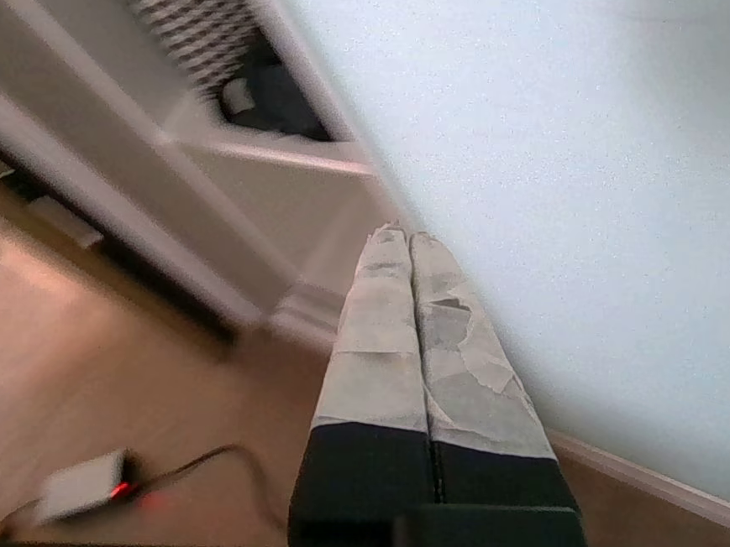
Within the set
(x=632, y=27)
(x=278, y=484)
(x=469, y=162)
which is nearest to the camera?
(x=632, y=27)

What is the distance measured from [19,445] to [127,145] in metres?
1.034

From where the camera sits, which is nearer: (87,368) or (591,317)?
(591,317)

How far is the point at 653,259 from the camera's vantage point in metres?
0.361

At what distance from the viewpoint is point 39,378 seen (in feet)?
5.059

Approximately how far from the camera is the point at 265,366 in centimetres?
123.3

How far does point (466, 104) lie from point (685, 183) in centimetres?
12.8

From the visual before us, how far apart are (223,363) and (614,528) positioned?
0.875 metres

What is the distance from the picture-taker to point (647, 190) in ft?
1.014

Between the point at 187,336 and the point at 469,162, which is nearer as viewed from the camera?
the point at 469,162

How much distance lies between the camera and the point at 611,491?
2.722 feet

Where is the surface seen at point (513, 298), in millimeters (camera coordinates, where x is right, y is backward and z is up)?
(137, -504, -23)

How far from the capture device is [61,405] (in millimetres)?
1436

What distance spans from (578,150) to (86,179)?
0.753 metres

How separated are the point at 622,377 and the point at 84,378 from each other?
1397 millimetres

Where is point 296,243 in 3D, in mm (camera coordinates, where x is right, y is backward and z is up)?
(-152, -1151, 64)

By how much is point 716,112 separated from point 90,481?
1.310 meters

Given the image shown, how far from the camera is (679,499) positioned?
0.751 metres

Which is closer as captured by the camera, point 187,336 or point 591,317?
point 591,317

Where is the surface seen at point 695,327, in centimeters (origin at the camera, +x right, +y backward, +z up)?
(24.6, -40.3, -4.0)

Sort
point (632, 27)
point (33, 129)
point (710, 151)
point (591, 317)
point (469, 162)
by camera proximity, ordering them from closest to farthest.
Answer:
point (632, 27)
point (710, 151)
point (469, 162)
point (591, 317)
point (33, 129)

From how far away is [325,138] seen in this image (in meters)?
0.650

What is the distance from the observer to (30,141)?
771 millimetres
